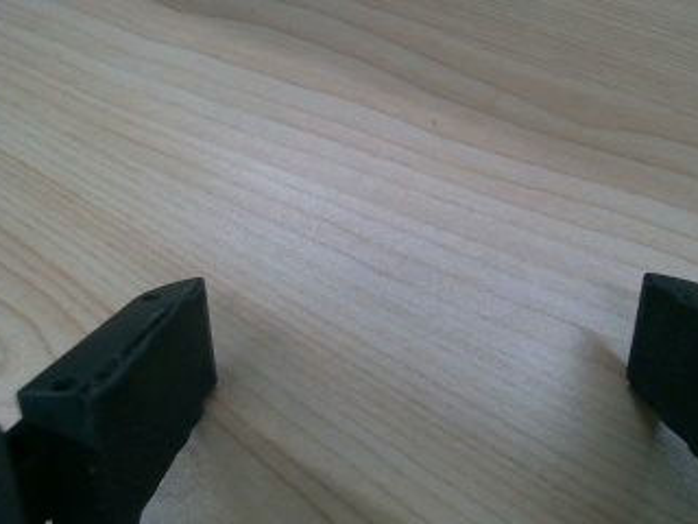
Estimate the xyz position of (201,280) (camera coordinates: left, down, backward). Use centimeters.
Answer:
(2.5, 0.3, -8.4)

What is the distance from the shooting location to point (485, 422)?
0.094 m

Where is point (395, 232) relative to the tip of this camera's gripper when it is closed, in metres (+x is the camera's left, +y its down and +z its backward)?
(0.005, -0.014, -0.005)

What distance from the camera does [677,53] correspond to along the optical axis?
0.462 ft

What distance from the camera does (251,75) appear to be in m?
0.145

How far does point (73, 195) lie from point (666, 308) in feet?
0.449

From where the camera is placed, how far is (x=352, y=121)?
0.135 m

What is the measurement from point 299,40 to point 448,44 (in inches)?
1.85

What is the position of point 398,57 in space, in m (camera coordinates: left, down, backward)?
(-0.015, -0.063, -0.146)

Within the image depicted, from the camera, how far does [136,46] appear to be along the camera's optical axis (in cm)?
15.4

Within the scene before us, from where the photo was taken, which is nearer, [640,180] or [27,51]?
[640,180]

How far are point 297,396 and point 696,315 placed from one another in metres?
0.073

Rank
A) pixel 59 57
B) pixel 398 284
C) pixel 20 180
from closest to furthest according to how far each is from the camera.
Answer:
1. pixel 398 284
2. pixel 20 180
3. pixel 59 57

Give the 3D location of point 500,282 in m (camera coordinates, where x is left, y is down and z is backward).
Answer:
(-0.036, 0.005, -0.109)

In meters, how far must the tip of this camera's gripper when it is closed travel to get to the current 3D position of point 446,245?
0.013

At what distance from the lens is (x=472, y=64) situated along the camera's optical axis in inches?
5.63

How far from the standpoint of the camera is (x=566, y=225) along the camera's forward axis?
0.376ft

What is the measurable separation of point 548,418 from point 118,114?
138 mm

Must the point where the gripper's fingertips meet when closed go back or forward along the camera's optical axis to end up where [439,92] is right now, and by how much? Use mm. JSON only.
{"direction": "forward", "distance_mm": 26}

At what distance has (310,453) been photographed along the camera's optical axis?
0.309 ft

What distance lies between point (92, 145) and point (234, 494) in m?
0.101

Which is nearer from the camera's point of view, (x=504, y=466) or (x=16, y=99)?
(x=504, y=466)

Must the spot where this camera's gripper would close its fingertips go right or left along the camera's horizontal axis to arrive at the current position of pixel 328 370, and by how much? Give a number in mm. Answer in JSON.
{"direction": "left", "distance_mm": 21}

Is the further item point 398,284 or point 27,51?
point 27,51

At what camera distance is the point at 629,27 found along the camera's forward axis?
14.7cm

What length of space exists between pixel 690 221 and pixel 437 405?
0.080 metres

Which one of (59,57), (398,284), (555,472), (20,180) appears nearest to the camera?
(555,472)
